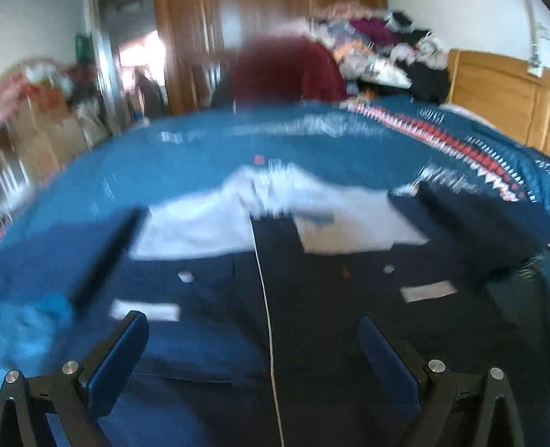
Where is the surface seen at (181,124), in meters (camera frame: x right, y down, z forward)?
(-0.382, -0.424, 0.934)

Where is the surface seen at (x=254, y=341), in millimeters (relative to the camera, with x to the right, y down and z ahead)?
(-17, 104, 201)

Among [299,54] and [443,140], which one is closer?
[443,140]

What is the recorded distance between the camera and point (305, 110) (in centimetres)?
106.1

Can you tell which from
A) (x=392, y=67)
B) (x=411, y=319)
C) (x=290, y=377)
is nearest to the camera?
(x=290, y=377)

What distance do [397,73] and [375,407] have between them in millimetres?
1612

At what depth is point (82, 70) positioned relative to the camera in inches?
55.13

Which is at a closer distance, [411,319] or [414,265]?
[411,319]

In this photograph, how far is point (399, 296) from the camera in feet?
0.772

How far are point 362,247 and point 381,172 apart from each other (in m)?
0.247

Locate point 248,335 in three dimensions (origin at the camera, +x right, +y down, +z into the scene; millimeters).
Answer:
(-23, 99, 206)

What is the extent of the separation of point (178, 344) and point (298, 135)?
64.5cm

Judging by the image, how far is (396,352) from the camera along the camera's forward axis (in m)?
0.073

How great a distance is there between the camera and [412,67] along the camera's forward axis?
1114 millimetres

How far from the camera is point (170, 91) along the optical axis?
1.714m

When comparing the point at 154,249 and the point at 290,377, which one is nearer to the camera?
the point at 290,377

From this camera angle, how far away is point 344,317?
22.2cm

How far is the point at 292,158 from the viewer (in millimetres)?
548

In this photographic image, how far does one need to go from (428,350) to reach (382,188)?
1.067ft

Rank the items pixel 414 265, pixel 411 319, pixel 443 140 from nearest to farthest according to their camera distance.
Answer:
1. pixel 411 319
2. pixel 414 265
3. pixel 443 140

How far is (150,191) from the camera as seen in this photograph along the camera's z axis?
0.447 m

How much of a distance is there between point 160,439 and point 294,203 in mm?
354

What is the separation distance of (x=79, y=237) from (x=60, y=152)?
4.604 ft
